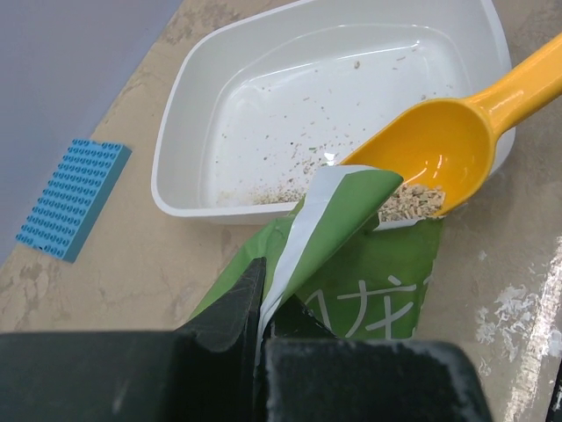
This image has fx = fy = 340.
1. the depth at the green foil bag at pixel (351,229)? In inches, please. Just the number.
4
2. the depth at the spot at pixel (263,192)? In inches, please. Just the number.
16
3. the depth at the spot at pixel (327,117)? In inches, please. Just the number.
17
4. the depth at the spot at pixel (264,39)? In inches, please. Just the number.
18
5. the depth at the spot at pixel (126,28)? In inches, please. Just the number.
25
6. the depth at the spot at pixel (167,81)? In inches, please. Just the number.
23
